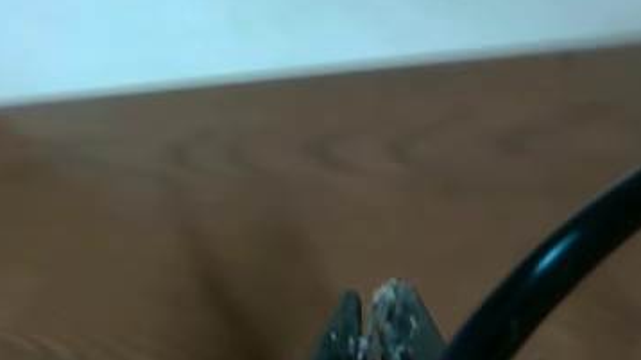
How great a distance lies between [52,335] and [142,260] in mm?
122

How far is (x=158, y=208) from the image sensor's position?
0.668m

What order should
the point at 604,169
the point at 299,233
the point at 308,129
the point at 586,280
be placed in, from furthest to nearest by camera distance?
1. the point at 308,129
2. the point at 299,233
3. the point at 604,169
4. the point at 586,280

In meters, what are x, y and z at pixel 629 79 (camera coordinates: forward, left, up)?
(0.471, -0.263, 0.085)

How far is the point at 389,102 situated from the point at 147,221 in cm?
30.1

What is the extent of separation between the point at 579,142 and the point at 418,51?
18.7cm

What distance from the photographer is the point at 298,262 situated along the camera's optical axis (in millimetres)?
541

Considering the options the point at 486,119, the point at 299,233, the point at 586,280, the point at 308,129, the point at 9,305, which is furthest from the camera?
the point at 9,305

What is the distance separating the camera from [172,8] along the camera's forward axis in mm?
623

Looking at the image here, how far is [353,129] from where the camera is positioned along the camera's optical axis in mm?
590

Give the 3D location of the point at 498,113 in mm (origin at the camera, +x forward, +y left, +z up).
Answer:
(518, -163, 61)

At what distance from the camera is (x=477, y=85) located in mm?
544

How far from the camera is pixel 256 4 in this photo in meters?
0.582

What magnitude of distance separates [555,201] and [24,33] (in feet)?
2.195

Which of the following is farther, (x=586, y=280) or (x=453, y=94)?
(x=453, y=94)

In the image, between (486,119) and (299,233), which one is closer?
(486,119)

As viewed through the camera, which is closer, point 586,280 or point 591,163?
point 586,280

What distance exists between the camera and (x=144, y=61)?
28.77 inches

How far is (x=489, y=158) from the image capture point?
49.9cm

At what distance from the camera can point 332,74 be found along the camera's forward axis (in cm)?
64.8

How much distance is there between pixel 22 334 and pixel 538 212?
1.836 feet

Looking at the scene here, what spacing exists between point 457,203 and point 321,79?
0.775ft

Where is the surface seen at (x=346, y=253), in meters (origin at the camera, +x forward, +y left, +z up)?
(0.522, -0.024, -0.064)
